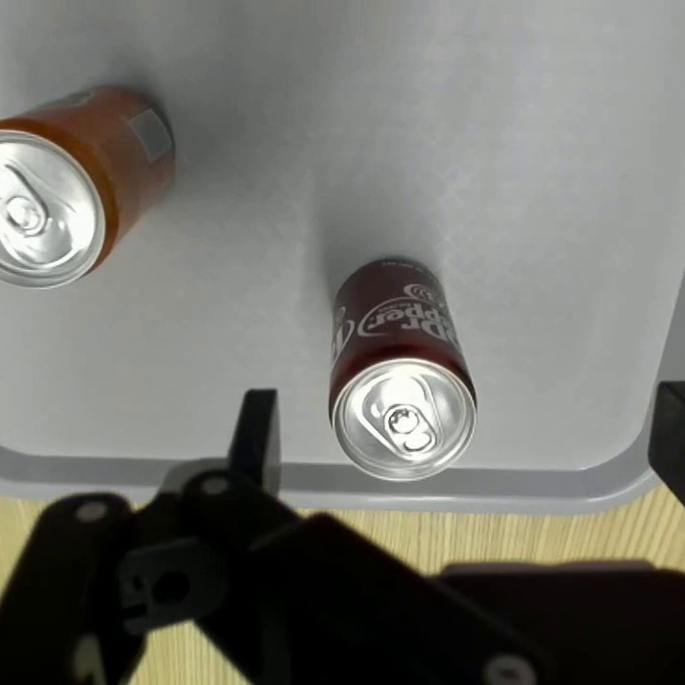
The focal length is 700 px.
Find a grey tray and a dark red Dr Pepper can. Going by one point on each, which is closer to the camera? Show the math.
Grey tray: at (521, 141), depth: about 31.7 cm
Dark red Dr Pepper can: at (402, 398), depth: about 24.2 cm
Comparison: 24.2 < 31.7
Closer to the camera: dark red Dr Pepper can
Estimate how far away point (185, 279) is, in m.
0.350
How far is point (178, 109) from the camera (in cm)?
31.5
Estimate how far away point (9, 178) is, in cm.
21.9
